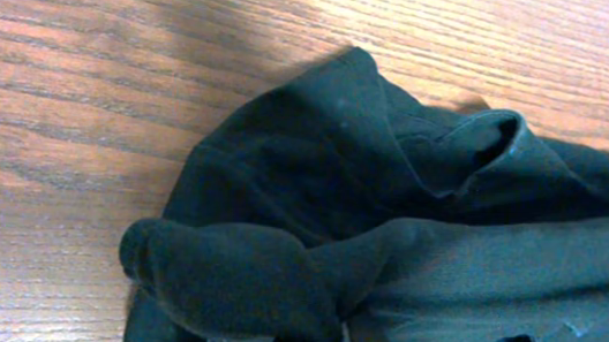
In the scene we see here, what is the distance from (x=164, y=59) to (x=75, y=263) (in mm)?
96

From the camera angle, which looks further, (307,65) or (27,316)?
(307,65)

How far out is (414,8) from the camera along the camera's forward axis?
231mm

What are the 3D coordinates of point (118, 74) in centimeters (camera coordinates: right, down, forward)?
(-8.2, -4.3, 17.0)

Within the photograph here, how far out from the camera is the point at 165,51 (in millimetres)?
178

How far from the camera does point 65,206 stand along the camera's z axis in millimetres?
154

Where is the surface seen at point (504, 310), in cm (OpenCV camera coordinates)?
(10.8, 7.5, 19.4)

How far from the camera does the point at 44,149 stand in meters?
0.155

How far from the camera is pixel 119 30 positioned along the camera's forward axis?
173mm

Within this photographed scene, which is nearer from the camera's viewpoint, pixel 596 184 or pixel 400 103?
pixel 400 103

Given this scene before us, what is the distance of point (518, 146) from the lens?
0.740 feet

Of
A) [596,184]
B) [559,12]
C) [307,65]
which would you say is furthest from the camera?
[559,12]

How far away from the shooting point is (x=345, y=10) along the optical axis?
214 mm

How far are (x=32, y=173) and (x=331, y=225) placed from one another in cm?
12.9

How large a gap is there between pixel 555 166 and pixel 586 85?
8.6cm

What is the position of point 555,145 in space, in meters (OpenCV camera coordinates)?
(0.172, -0.017, 0.246)

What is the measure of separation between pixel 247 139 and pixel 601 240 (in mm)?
219

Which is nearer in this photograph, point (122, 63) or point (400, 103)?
point (122, 63)

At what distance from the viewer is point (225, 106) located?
0.597 ft

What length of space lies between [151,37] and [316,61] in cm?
8.1

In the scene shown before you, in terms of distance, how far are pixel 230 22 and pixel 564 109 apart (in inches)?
9.27

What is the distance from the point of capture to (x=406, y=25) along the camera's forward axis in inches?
8.90

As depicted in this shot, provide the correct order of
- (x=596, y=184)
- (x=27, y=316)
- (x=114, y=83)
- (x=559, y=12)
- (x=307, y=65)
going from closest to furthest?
(x=27, y=316), (x=114, y=83), (x=307, y=65), (x=596, y=184), (x=559, y=12)
